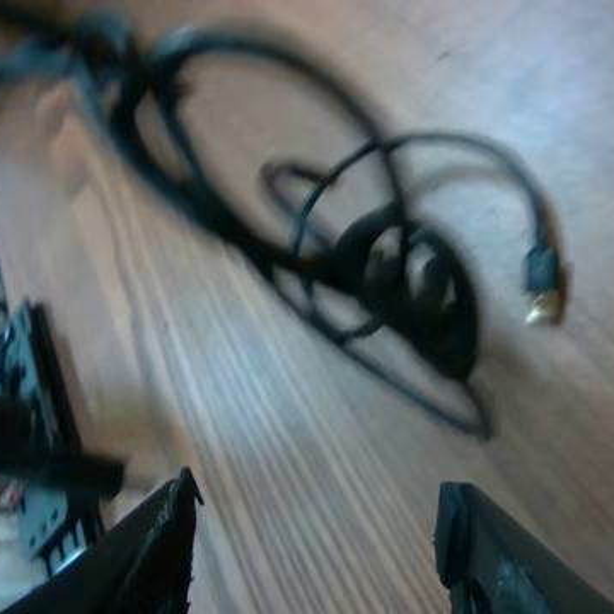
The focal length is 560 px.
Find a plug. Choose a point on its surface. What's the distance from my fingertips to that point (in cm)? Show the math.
Where the fingertips would meet: at (322, 509), depth: about 9.5 cm
Plug: at (546, 275), depth: about 25.8 cm
Forward = object depth - fingertip depth = 25.8 - 9.5 = 16.3 cm
Right of the fingertips: about 10.4 cm
Down from the fingertips: about -4.9 cm
Straight-line distance = sqrt(forward^2 + right^2 + down^2) = sqrt(16.3^2 + 10.4^2 + (-4.9)^2) = 19.9 cm
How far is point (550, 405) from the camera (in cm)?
24.5
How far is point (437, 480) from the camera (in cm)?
26.8
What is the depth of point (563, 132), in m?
0.271
